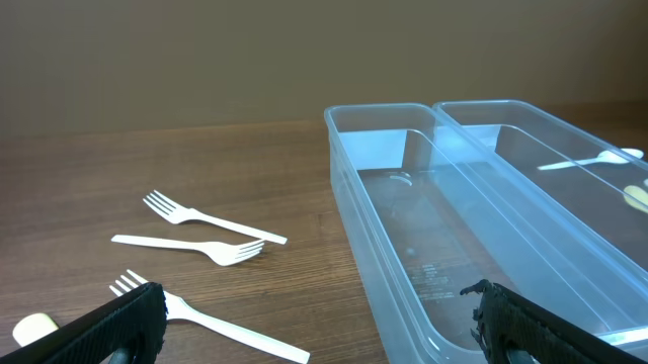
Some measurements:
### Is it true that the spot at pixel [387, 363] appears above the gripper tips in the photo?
no

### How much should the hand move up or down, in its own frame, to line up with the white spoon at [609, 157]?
down: 4.5 centimetres

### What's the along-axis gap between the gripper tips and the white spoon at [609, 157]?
22.6 centimetres

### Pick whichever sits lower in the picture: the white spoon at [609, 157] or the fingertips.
the fingertips

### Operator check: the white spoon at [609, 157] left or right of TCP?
right

